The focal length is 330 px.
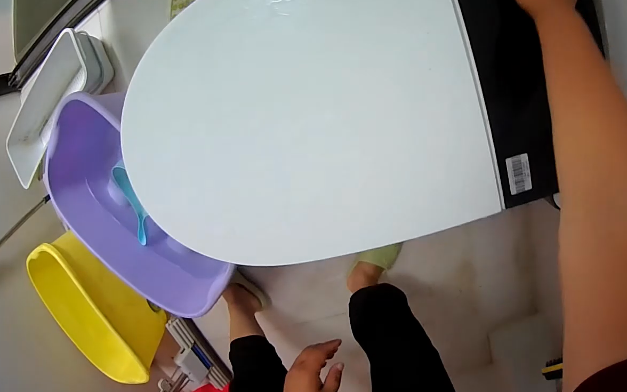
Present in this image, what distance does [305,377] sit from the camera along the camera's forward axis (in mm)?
389

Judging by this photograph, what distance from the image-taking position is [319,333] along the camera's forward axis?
43.14 inches

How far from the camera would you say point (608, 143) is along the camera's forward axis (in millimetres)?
165

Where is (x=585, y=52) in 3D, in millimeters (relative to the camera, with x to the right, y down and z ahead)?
(222, -124, 186)

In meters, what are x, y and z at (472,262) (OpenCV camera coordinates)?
(0.475, 0.209, 0.906)

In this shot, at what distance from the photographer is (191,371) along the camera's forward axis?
40.73 inches

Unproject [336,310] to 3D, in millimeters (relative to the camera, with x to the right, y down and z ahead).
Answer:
(59, 361, 1003)

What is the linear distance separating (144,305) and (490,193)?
42.18 inches

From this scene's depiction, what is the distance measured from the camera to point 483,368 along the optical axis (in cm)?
101.9

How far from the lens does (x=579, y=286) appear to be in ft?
0.49

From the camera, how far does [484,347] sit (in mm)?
988

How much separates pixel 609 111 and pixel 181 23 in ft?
1.49

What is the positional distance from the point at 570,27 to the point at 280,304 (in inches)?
41.45

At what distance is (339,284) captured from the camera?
3.097ft

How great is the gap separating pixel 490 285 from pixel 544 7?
914 millimetres

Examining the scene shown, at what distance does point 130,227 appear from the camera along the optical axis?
2.578ft
